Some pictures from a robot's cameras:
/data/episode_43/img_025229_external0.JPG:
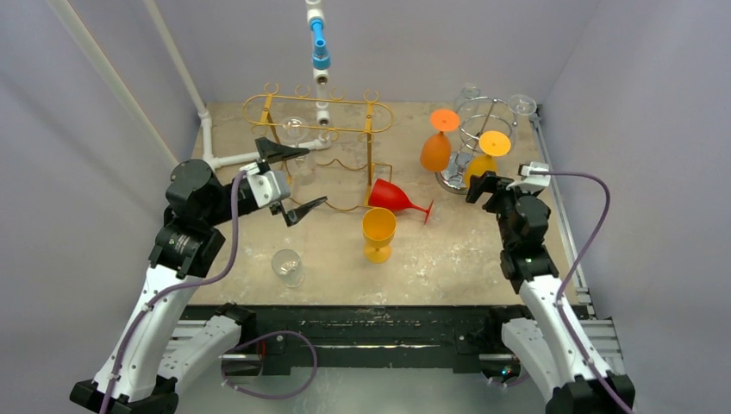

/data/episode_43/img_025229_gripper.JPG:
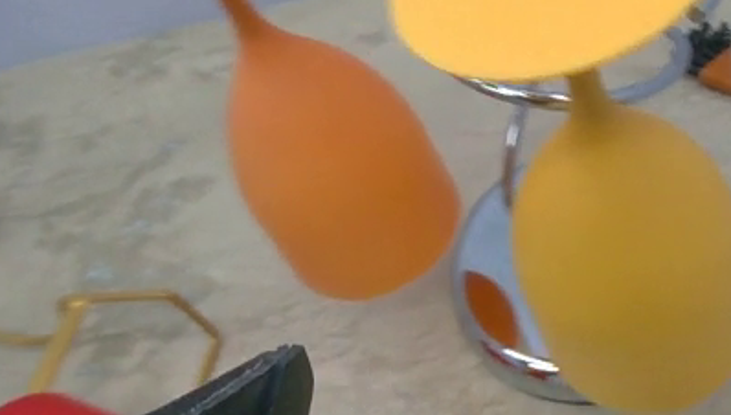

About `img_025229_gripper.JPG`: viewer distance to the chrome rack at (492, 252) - 16.2 in
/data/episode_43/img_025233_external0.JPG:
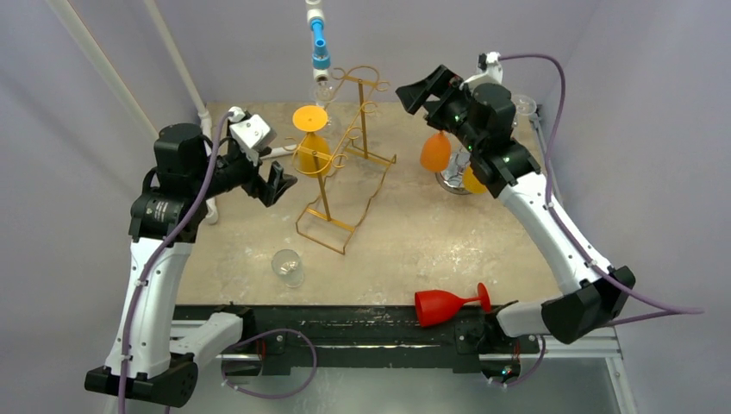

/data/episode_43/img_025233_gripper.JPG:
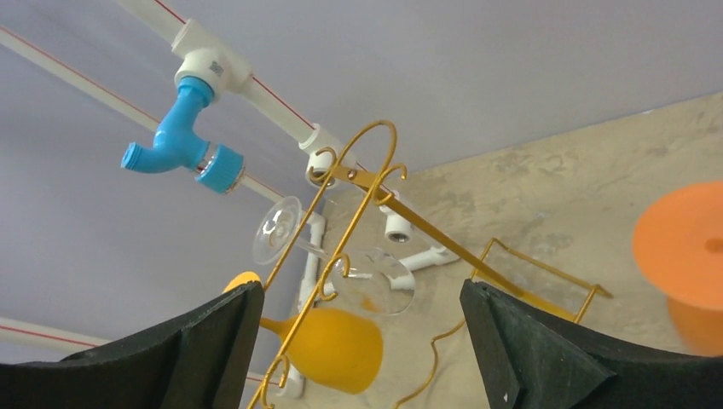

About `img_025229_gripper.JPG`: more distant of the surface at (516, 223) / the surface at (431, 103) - the surface at (431, 103)
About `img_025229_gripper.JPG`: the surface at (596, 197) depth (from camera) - 8.5 in
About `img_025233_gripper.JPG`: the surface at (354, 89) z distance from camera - 24.4 in
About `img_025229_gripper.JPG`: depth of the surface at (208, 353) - 18.1 in
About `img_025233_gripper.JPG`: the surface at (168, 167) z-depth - 10.9 in
